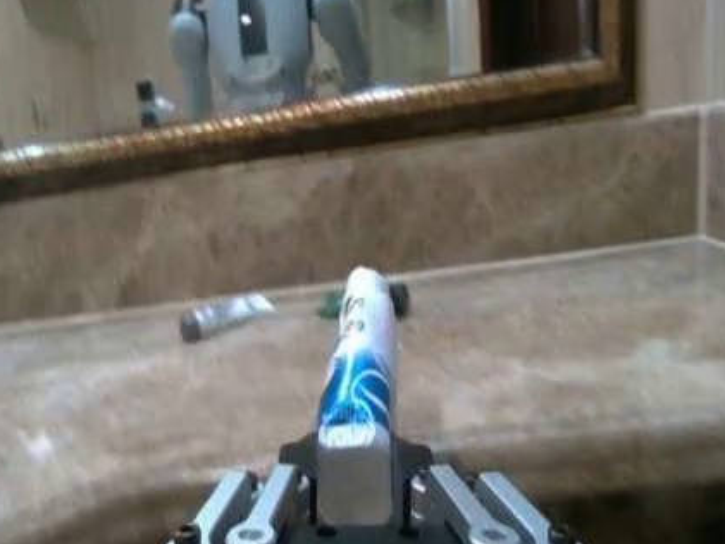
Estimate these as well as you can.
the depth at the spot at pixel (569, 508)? 37.5 centimeters.
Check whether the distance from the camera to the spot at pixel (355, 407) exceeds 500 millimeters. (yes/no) No.
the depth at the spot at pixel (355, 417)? 20.9 centimeters.
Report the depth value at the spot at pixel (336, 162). 71.3 centimeters.
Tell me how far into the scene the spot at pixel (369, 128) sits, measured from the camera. 70.4 centimeters.
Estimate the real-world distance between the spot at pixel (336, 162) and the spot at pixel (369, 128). 5.2 centimeters.
